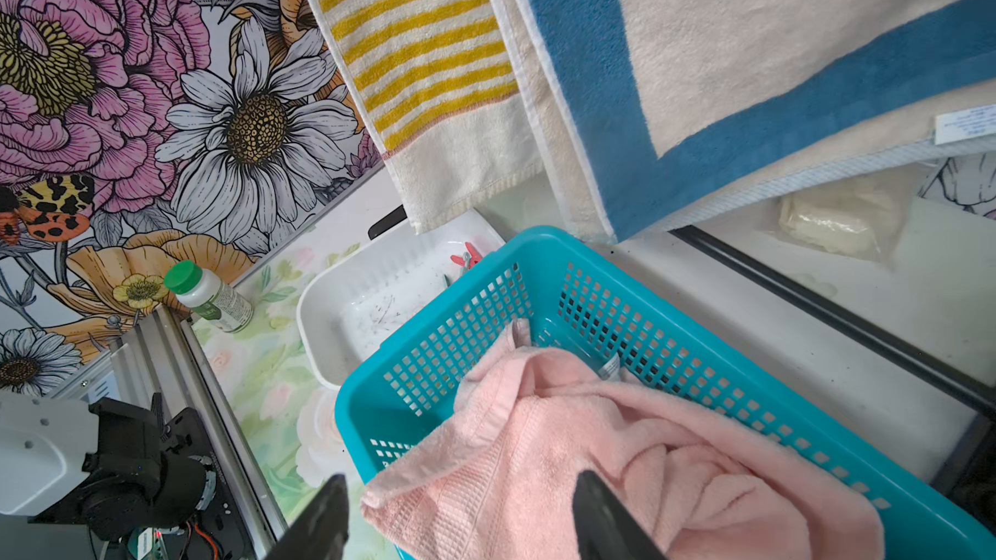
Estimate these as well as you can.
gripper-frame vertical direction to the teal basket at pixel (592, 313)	down
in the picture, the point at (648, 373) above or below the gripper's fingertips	above
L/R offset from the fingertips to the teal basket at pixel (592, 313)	12.7 centimetres to the right
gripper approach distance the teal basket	24.9 centimetres
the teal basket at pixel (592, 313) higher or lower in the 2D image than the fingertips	higher
